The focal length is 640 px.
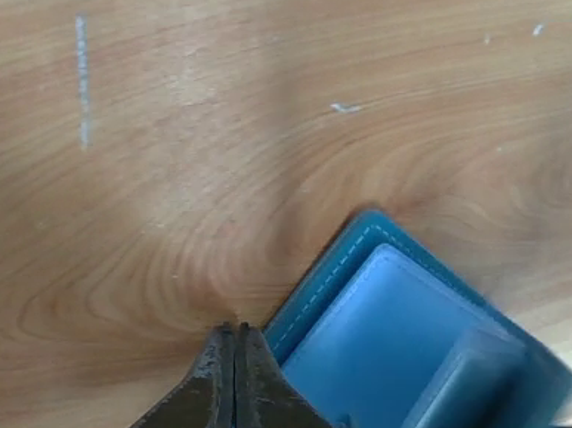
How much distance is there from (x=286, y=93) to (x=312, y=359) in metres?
0.07

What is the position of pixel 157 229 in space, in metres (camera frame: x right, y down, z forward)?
(-0.027, 0.003, 0.130)

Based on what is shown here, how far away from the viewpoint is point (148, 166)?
0.12m

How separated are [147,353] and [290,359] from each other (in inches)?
1.42

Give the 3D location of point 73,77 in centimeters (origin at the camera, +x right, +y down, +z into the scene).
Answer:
(-3.7, -2.4, 11.2)

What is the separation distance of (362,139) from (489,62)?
3.6 centimetres

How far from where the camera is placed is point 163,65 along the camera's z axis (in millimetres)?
118

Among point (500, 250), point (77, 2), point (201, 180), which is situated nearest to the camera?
point (77, 2)

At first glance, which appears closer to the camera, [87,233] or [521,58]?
[87,233]

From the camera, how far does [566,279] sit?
0.20m

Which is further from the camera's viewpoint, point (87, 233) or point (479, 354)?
point (479, 354)

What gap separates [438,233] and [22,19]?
0.362 ft

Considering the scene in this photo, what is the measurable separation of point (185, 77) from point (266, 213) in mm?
36

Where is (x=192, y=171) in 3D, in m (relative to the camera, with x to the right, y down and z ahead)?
(-0.019, -0.008, 0.129)

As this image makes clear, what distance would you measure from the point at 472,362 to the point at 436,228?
37mm

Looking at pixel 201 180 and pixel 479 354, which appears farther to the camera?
pixel 479 354

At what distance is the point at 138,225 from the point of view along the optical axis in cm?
12.8

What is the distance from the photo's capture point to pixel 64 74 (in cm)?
11.1

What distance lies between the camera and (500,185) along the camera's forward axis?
6.73 inches

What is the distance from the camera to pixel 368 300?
0.16 meters

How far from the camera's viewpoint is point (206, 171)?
0.13m

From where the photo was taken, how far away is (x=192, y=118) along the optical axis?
0.12 meters

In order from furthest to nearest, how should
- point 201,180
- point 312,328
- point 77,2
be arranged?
point 312,328 > point 201,180 > point 77,2
